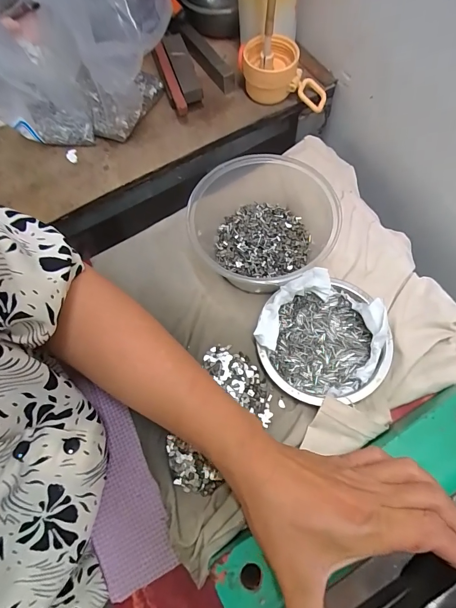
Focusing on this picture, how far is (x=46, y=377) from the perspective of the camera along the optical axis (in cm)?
24.5

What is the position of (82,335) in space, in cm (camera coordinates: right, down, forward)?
(-10.6, 2.3, 25.6)

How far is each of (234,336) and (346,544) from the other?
7.61 inches

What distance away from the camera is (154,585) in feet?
0.974

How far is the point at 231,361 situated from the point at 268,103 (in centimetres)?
32.2

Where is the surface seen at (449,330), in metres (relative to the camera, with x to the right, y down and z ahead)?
(0.213, 0.026, 0.330)

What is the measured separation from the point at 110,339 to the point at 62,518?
0.148 m

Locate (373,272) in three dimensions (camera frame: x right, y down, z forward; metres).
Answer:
(0.156, -0.034, 0.365)

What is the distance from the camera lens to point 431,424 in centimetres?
27.1

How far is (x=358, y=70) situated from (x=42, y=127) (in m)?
0.384

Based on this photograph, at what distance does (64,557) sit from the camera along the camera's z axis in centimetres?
27.5

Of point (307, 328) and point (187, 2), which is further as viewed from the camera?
point (187, 2)

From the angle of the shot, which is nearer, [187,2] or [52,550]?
[52,550]

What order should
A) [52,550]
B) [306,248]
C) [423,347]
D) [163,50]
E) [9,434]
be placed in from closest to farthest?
[9,434] < [52,550] < [423,347] < [306,248] < [163,50]

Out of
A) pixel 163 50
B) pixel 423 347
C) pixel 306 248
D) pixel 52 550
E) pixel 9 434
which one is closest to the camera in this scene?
pixel 9 434

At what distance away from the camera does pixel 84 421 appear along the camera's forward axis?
0.949 ft

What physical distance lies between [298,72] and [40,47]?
0.316 meters

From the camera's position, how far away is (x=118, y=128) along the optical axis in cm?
38.9

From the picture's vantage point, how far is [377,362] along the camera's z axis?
31.9cm

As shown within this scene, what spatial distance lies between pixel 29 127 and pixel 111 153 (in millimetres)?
95

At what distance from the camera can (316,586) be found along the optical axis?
7.71 inches

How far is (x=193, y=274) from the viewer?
0.373 metres

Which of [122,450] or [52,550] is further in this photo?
[122,450]
